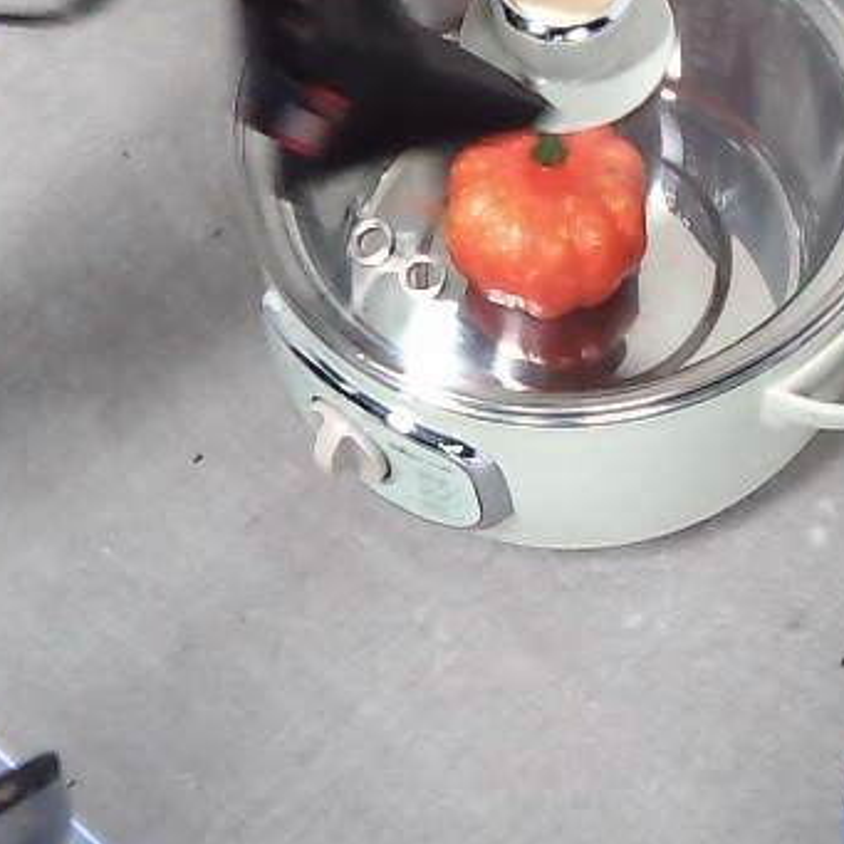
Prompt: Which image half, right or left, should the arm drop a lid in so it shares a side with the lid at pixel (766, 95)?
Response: right

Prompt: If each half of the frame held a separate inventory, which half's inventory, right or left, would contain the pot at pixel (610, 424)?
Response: right

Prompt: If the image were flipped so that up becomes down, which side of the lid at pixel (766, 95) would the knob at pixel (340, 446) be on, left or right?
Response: left

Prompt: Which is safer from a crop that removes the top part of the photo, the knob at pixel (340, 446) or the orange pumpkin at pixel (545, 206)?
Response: the knob

